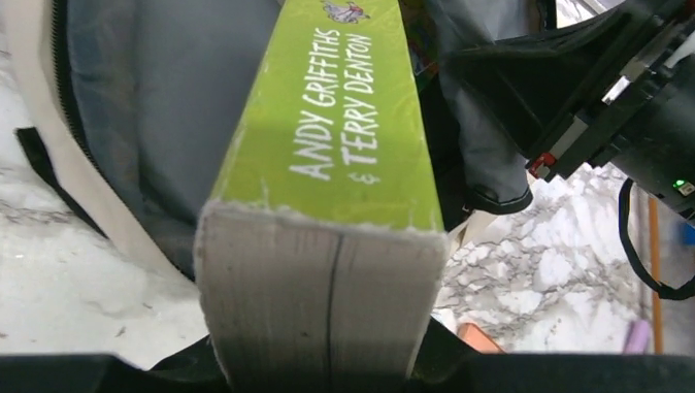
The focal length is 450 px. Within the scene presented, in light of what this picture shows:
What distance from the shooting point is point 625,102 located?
0.190 meters

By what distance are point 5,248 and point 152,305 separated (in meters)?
0.080

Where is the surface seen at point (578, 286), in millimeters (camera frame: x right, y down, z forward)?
(288, 111, 536)

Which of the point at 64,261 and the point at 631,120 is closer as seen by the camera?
the point at 631,120

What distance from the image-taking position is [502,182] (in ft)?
0.942

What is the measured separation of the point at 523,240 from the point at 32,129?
17.38 inches

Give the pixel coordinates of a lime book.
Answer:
(334, 142)

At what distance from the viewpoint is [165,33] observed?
27.9 cm

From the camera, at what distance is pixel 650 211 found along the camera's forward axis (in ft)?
2.080

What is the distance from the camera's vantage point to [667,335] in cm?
64.1

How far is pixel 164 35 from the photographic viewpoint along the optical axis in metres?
0.278

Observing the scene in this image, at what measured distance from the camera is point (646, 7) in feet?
0.587

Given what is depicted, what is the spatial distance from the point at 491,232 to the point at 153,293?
1.062 ft

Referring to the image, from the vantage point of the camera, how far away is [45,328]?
0.240m

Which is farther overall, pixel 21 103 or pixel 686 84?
pixel 21 103

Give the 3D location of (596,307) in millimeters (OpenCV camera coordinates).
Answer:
(321, 143, 553)

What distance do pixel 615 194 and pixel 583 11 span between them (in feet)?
0.852

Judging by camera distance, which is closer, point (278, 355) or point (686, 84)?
point (278, 355)
